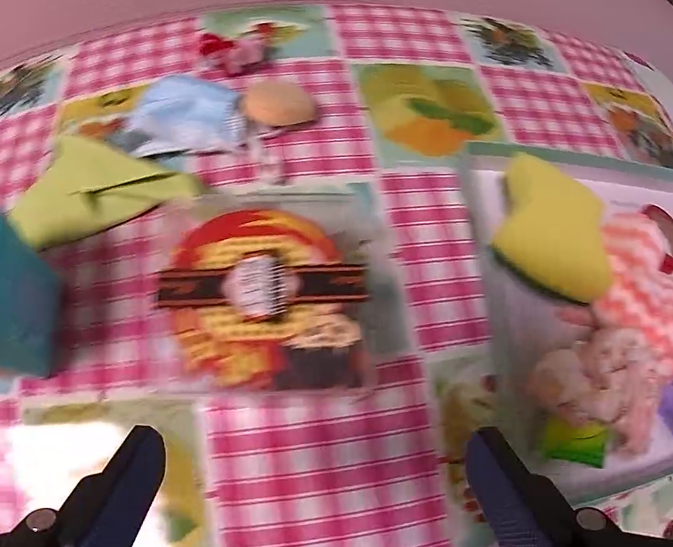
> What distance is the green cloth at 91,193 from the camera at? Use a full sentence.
Seen from the camera, the green cloth at 91,193 lies at a depth of 24.9 cm.
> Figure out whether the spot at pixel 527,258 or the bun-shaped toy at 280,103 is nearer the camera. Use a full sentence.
From the camera's viewpoint, the closer of the bun-shaped toy at 280,103 and the spot at pixel 527,258 is the spot at pixel 527,258.
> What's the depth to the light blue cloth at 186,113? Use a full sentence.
From the lens, the light blue cloth at 186,113 is about 26.8 cm away.
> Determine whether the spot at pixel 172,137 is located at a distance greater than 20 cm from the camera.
yep
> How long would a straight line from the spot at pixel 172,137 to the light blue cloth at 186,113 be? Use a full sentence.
As the crow flies, the spot at pixel 172,137 to the light blue cloth at 186,113 is 2.0 cm.
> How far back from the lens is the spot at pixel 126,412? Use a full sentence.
Seen from the camera, the spot at pixel 126,412 lies at a depth of 20.9 cm.
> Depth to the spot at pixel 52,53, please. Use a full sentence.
The spot at pixel 52,53 has a depth from the camera of 32.1 cm.
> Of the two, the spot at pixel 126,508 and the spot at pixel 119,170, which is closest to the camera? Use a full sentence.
When the spot at pixel 126,508 and the spot at pixel 119,170 are compared by distance to the camera, the closer is the spot at pixel 126,508.
